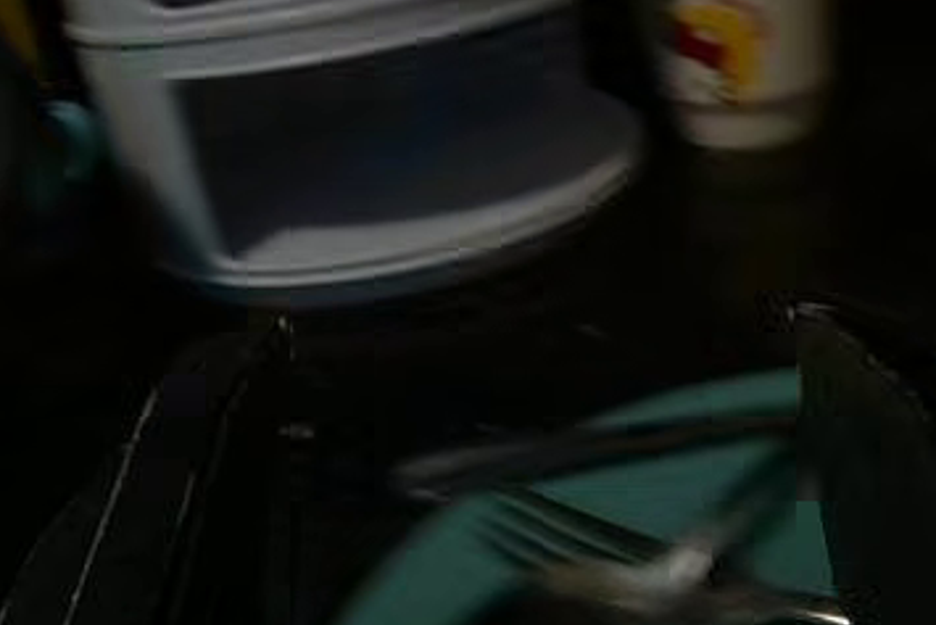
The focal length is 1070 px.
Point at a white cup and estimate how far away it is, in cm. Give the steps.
Position in the image: (742, 9)
Opposite edges: (657, 43), (829, 43)
Size in the image = 829 - 657 = 172 px
True size ~ 7.6 cm
Depth = focal length * true size / size in the image = 1070 * 7.6 / 172 = 47.3 cm
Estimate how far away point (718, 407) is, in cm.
26.5
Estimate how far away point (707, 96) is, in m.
0.481
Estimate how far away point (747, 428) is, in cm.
25.6
